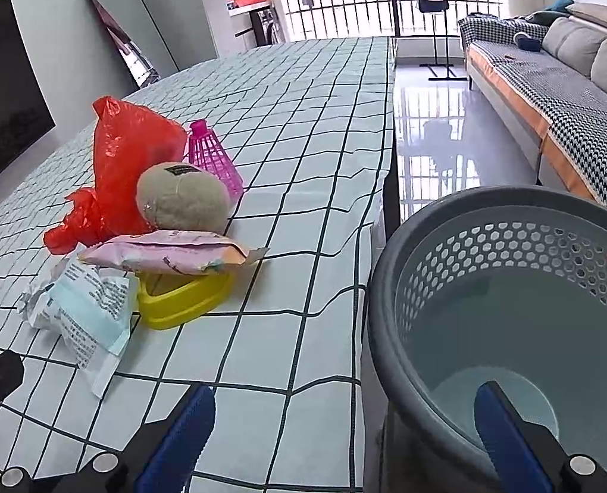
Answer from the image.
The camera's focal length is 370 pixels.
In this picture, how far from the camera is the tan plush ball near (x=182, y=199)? ~232 millimeters.
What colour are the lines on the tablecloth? Black
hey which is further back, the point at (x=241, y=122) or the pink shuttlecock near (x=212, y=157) The point at (x=241, y=122).
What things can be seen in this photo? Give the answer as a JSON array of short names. ["red plastic bag", "pink shuttlecock-shaped object", "tan fuzzy ball", "pink wrapper", "light blue and white wrapper", "yellow object", "checked tablecloth", "table", "grey bin", "sofa", "cushions", "gripper fingers"]
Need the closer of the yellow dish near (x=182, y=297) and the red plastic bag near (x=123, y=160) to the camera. The yellow dish.
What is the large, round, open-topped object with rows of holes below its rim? It is a plastic bin or basket.
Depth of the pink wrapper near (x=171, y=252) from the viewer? ~215 millimeters.
